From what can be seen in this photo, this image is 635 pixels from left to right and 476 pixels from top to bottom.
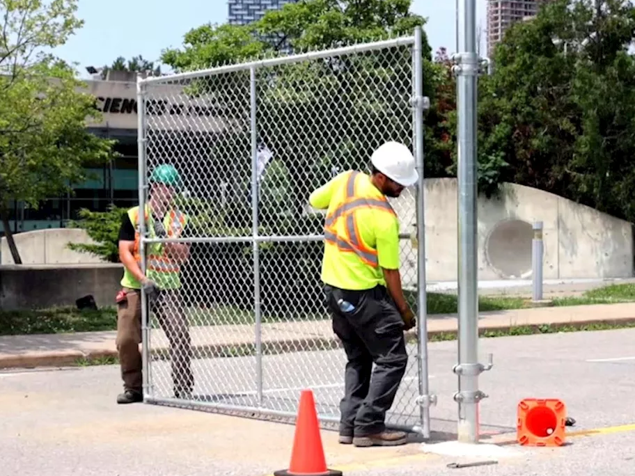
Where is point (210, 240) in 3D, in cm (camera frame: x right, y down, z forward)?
(-81, 2, 889)

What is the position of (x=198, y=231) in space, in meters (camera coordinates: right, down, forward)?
(-1.00, -0.06, 9.79)

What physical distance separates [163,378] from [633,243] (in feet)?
63.0

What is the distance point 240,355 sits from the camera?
13.3 m

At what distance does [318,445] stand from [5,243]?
28842 millimetres

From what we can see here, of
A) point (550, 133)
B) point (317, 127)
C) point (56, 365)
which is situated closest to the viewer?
point (317, 127)

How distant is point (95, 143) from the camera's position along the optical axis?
2622 centimetres

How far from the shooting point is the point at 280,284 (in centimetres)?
1037

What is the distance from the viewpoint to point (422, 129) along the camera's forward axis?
294 inches

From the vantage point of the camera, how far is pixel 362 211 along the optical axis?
24.2ft

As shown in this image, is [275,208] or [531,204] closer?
[275,208]

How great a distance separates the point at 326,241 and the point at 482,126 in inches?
891

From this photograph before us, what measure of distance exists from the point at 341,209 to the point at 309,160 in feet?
6.55

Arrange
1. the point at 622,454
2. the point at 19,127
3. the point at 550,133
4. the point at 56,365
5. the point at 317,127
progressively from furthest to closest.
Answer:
1. the point at 550,133
2. the point at 19,127
3. the point at 56,365
4. the point at 317,127
5. the point at 622,454

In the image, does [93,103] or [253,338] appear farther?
[93,103]

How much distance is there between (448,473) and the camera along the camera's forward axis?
6742 millimetres

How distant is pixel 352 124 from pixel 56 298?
10.5 metres

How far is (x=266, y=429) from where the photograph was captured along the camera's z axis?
27.6ft

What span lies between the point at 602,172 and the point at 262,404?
65.4ft

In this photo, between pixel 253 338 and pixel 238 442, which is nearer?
pixel 238 442

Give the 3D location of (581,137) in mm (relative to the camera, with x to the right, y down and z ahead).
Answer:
(6204, -2362, 27497)

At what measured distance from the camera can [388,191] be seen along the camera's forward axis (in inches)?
292

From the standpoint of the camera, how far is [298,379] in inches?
451
